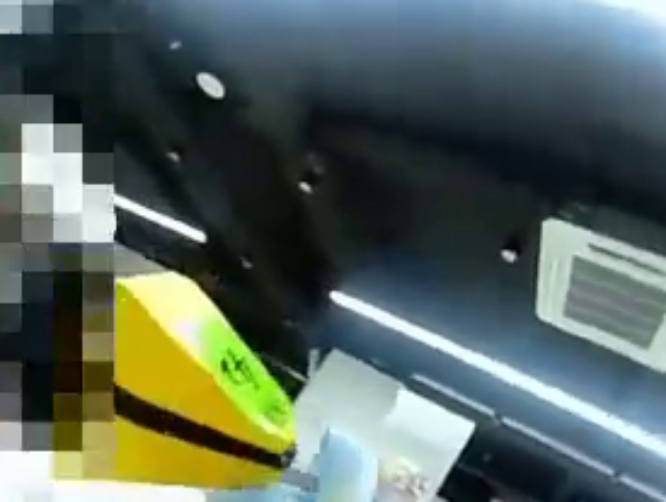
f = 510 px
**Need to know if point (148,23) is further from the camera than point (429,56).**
yes

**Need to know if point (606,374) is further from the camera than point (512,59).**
yes

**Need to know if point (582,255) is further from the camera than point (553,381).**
no

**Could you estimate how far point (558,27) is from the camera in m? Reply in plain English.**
Close to 1.75 m.

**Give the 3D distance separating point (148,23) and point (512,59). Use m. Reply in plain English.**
Close to 2.41 m.

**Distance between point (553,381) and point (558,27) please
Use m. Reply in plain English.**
About 2.81 m.

